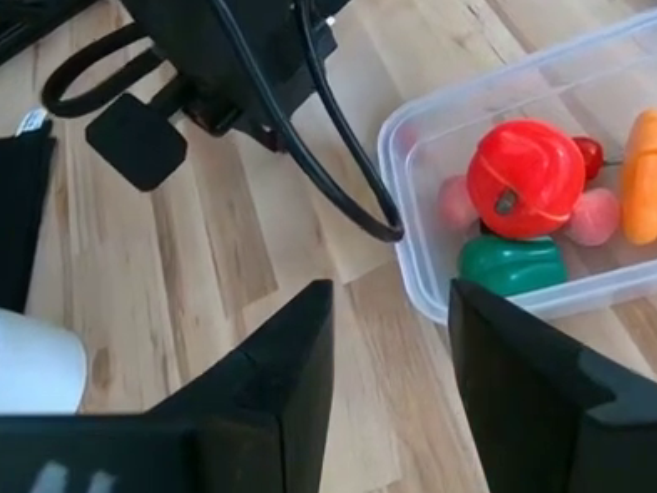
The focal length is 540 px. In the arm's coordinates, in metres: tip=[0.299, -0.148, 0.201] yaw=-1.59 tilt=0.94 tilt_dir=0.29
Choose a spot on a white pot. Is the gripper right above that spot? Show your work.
White pot: at (37, 373)
Where the gripper would land: (523, 431)
Gap right in the image: about -0.309 m
Gap up in the image: about 0.045 m
Image right, in the arm's axes = (cos(yaw), sin(yaw)) = (cos(-1.59), sin(-1.59)) = (-0.019, -1.000)
Image up, in the arm's axes = (-sin(yaw), cos(yaw)) = (1.000, -0.019)
Move = gap right * image right + gap up * image up = -0.309 * (-0.019, -1.000) + 0.045 * (1.000, -0.019) = (0.051, 0.308) m
New position = tip + move = (0.299, -0.148) + (0.051, 0.308) = (0.350, 0.160) m
Distance to move = sqrt(0.051^2 + 0.308^2) = 0.312 m
Lined up (within 0.02 m)? 0.312 >= 0.02, so no
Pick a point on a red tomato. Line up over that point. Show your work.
Red tomato: at (527, 164)
Where the gripper would land: (523, 431)
Gap right in the image: about 0.027 m
Gap up in the image: about 0.111 m
Image right, in the arm's axes = (cos(yaw), sin(yaw)) = (cos(-1.59), sin(-1.59)) = (-0.019, -1.000)
Image up, in the arm's axes = (-sin(yaw), cos(yaw)) = (1.000, -0.019)
Move = gap right * image right + gap up * image up = 0.027 * (-0.019, -1.000) + 0.111 * (1.000, -0.019) = (0.110, -0.029) m
New position = tip + move = (0.299, -0.148) + (0.110, -0.029) = (0.409, -0.177) m
Distance to move = sqrt(0.110^2 + (-0.029)^2) = 0.114 m
Lined up already (within 0.02 m)? 0.114 >= 0.02, so no
